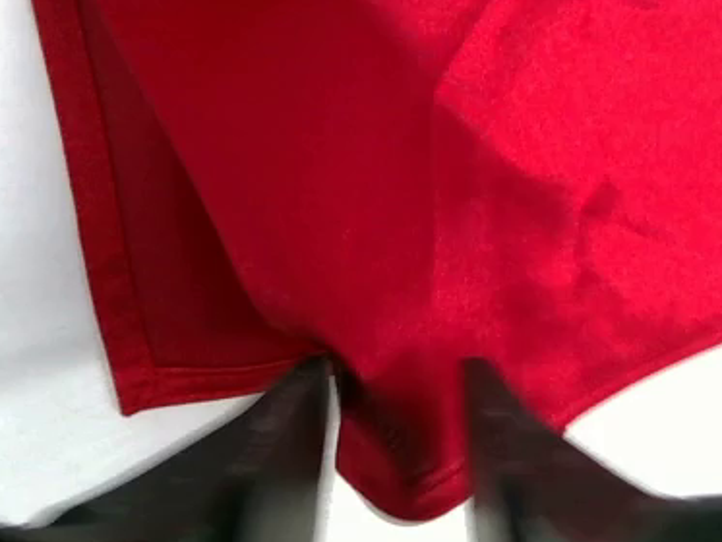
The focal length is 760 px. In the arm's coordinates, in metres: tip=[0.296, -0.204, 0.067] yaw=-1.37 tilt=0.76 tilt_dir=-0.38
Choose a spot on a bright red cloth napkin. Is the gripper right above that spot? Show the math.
Bright red cloth napkin: at (575, 99)
Spot straight below the gripper: (312, 305)
Gap right in the image ≈ 0.084 m
Gap up in the image ≈ 0.047 m
Image right, in the arm's axes = (cos(yaw), sin(yaw)) = (cos(-1.37), sin(-1.37)) = (0.199, -0.980)
Image up, in the arm's axes = (-sin(yaw), cos(yaw)) = (0.980, 0.199)
Move = gap right × image right + gap up × image up = 0.084 × (0.199, -0.980) + 0.047 × (0.980, 0.199) = (0.063, -0.073) m
New position = tip + move = (0.296, -0.204) + (0.063, -0.073) = (0.359, -0.277) m
Length of the move = √(0.063² + (-0.073)²) = 0.096 m
Lined up (within 0.02 m)? 0.096 ≥ 0.02, so no
